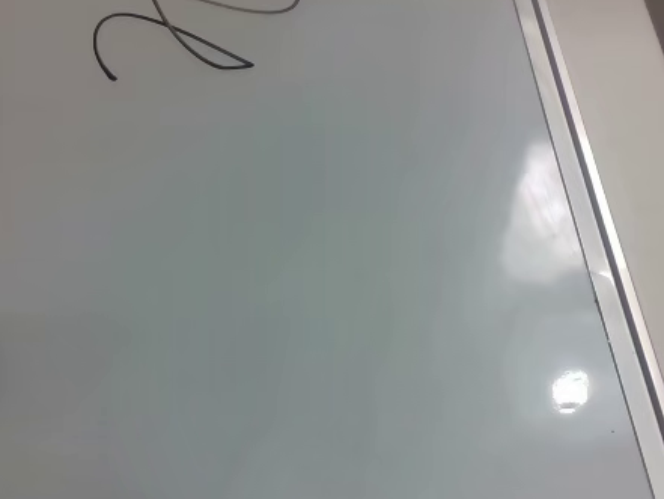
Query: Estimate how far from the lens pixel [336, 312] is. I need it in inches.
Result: 18.0 inches
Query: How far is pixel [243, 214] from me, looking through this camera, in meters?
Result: 0.497 meters
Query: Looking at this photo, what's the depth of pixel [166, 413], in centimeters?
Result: 41.6 centimeters
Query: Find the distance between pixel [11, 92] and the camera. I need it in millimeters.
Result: 547 millimeters
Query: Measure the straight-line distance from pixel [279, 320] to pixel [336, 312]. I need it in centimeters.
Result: 2.9 centimeters
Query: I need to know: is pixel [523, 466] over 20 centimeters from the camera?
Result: Yes
